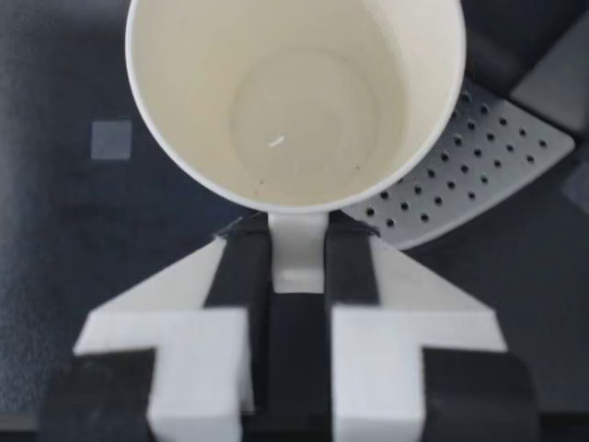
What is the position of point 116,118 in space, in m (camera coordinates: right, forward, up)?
(-0.085, 0.283, 0.054)

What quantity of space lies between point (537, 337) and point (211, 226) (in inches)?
6.24

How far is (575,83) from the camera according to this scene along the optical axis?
211mm

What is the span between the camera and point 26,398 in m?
0.27

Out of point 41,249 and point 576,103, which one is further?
point 41,249

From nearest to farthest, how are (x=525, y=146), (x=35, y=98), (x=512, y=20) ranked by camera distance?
(x=512, y=20) → (x=525, y=146) → (x=35, y=98)

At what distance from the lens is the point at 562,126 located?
241mm

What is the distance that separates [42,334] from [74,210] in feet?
0.20

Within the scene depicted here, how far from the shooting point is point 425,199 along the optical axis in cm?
24.2

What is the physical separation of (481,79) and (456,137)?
0.03 m

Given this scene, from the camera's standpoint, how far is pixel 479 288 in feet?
0.89

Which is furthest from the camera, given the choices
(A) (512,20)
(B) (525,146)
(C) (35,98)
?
(C) (35,98)

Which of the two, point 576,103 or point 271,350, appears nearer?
point 576,103

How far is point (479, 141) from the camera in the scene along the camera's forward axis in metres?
0.24

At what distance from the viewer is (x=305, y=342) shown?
0.27m

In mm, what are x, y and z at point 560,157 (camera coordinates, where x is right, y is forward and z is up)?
(111, 242, 30)

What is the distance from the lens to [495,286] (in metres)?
0.27

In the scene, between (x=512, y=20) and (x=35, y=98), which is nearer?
(x=512, y=20)

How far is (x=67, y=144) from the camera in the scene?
28.1 cm

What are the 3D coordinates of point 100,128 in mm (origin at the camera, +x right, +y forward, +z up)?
(-92, 282, 49)

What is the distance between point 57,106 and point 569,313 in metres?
0.26

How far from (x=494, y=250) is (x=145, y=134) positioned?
17.3 cm
